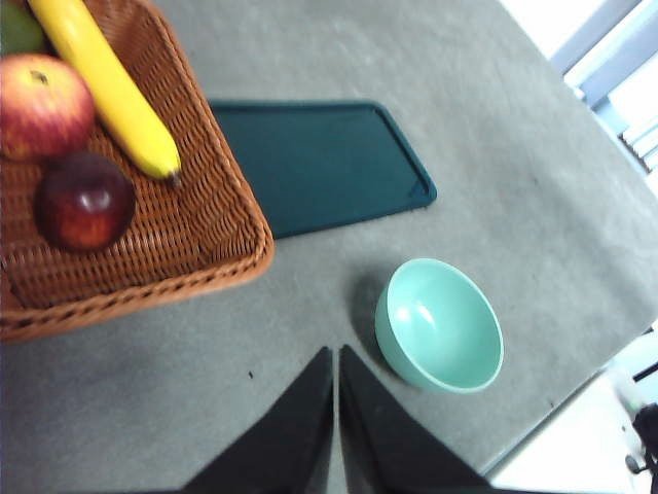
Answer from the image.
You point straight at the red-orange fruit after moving nineteen centimetres left and five centimetres up.
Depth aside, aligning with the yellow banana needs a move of eighteen centimetres left and six centimetres up.
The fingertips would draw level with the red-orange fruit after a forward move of twenty-one centimetres.
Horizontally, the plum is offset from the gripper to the left.
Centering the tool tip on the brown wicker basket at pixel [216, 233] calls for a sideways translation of ten centimetres left.
